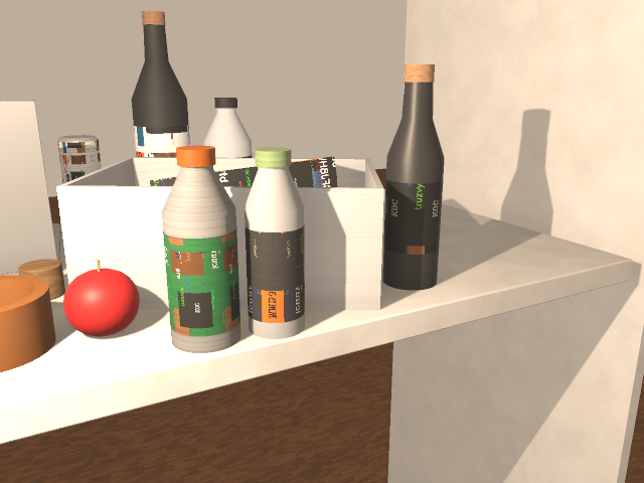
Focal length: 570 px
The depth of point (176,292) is 463 mm.
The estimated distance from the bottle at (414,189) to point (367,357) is 1540 mm.
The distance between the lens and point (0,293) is 507 mm.
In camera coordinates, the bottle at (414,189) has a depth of 581 mm.
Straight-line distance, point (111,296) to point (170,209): 96 mm.
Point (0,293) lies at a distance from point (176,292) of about 169 mm.
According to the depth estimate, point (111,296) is 480 mm from the camera.
